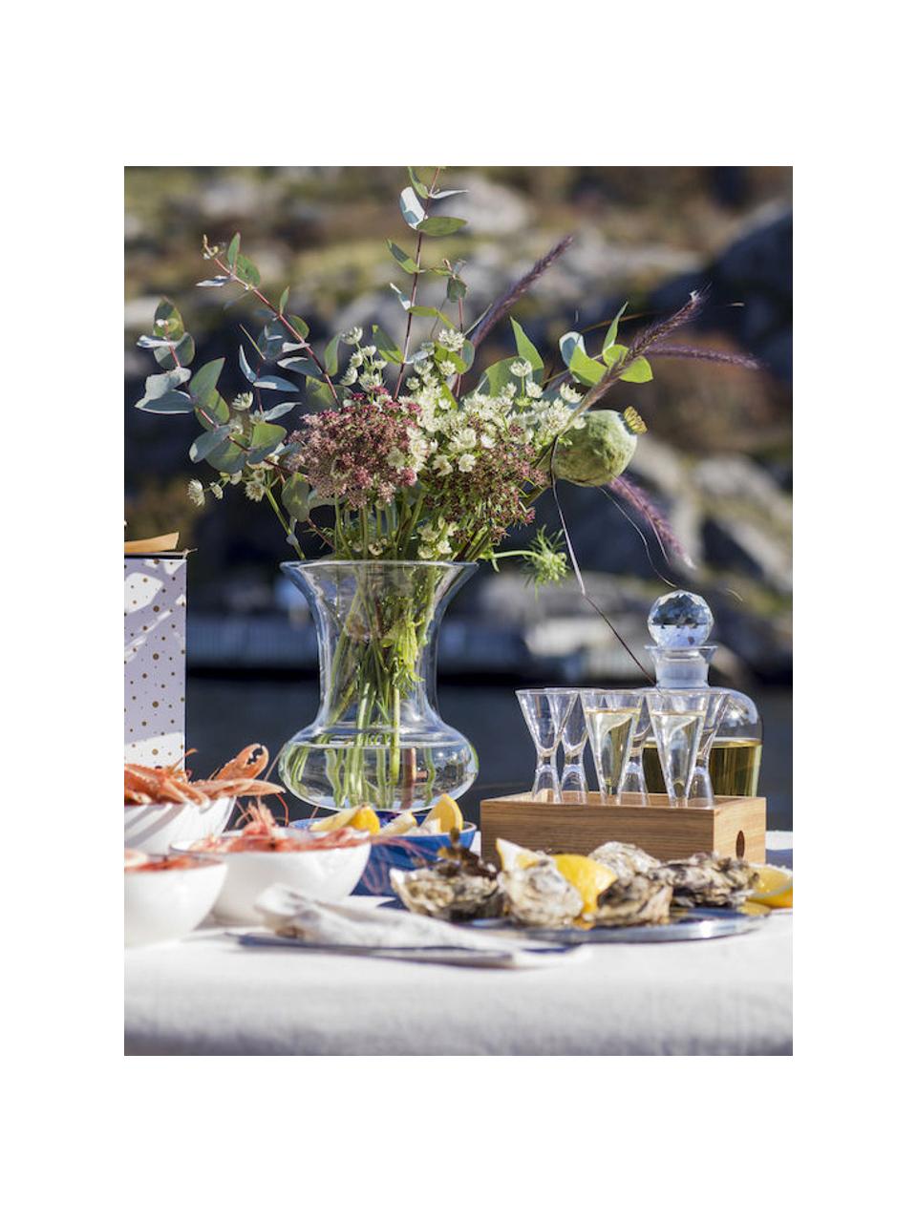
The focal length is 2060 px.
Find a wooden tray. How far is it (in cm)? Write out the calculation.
Location: (625, 825)
Endpoints: (480, 823), (764, 828)
Size in pixels = sqrt((764 - 480)**2 + (828 - 823)**2) = 284 px
Physical size ~ 24.7 cm
Distance from the camera = focal length * physical size / size in pixels = 2060 * 24.7 / 284 = 179.2 cm
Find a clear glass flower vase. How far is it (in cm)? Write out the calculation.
Location: (376, 689)
Endpoints: (376, 810), (379, 559)
Size in pixels = sqrt((379 - 376)**2 + (810 - 559)**2) = 251 px
Physical size ~ 22.9 cm
Distance from the camera = focal length * physical size / size in pixels = 2060 * 22.9 / 251 = 187.9 cm
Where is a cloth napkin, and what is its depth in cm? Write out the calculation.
Location: (398, 934)
Endpoints: (257, 907), (587, 954)
Size in pixels = sqrt((587 - 257)**2 + (954 - 907)**2) = 333 px
Physical size ~ 24.9 cm
Distance from the camera = focal length * physical size / size in pixels = 2060 * 24.9 / 333 = 154.0 cm
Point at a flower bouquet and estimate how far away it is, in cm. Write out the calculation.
Location: (401, 483)
Endpoints: (348, 806), (436, 175)
Size in pixels = sqrt((436 - 348)**2 + (806 - 175)**2) = 637 px
Physical size ~ 58.6 cm
Distance from the camera = focal length * physical size / size in pixels = 2060 * 58.6 / 637 = 189.5 cm
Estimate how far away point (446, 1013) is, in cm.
147.2
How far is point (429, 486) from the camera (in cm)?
188.6
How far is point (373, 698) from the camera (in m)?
1.901
